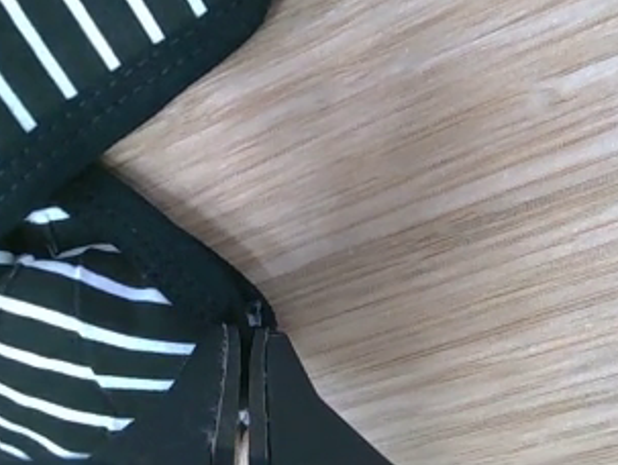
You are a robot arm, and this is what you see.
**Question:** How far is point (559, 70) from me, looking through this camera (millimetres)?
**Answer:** 131 millimetres

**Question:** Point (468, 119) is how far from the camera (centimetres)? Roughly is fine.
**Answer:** 14 centimetres

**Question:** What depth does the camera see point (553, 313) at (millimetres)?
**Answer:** 139 millimetres

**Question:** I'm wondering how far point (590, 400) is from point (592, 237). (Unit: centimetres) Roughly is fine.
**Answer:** 3 centimetres

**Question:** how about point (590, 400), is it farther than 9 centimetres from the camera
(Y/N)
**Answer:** Y

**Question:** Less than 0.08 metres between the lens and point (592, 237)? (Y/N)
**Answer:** N

